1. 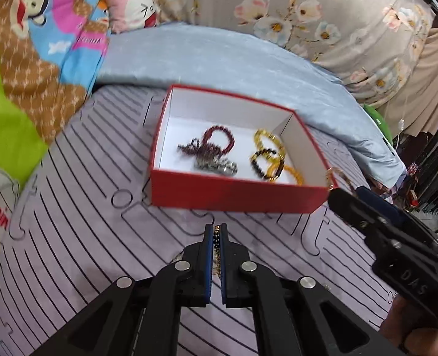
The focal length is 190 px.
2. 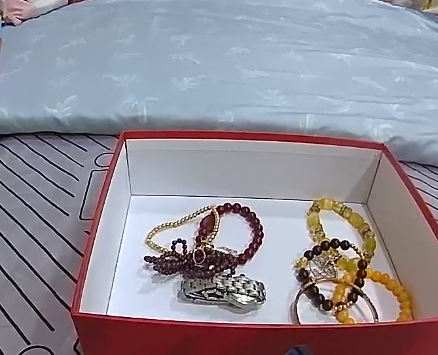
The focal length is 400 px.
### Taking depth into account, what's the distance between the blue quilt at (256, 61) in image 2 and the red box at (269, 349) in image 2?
about 45.2 cm

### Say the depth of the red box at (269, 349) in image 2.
about 18.6 cm

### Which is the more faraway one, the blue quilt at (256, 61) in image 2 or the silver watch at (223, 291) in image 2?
the blue quilt

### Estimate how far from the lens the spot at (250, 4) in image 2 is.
about 90.6 cm

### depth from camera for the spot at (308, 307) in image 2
about 26.1 cm

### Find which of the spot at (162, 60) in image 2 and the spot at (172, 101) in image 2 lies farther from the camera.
the spot at (162, 60) in image 2

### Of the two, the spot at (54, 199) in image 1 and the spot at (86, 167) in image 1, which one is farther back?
the spot at (86, 167) in image 1

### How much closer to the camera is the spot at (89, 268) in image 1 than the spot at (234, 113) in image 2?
28.0 cm

